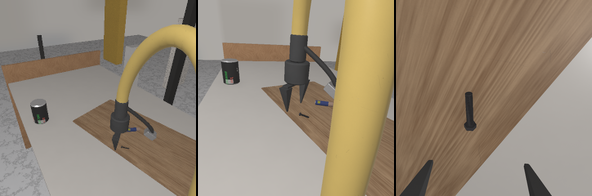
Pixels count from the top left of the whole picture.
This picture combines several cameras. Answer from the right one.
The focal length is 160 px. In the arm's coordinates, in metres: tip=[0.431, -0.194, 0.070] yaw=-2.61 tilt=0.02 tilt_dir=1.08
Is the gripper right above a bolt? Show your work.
Bolt: pixel (469, 112)
Going straight down, the gripper lands at: (479, 137)
Offset right in the picture ≈ -0.008 m
Offset up in the picture ≈ 0.034 m
Picture right, in the arm's axes = (cos(yaw), sin(yaw)) = (cos(-2.61), sin(-2.61)) = (-0.862, -0.507)
Picture up, in the arm's axes = (-sin(yaw), cos(yaw)) = (0.507, -0.862)
Move = offset right · picture right + offset up · picture up = -0.008 · (-0.862, -0.507) + 0.034 · (0.507, -0.862) = (0.024, -0.025) m
New position = tip + move = (0.431, -0.194) + (0.024, -0.025) = (0.455, -0.219) m
Length of the move = √(0.024² + (-0.025)²) = 0.035 m
Lined up (within 0.02 m)? 0.035 ≥ 0.02, so no
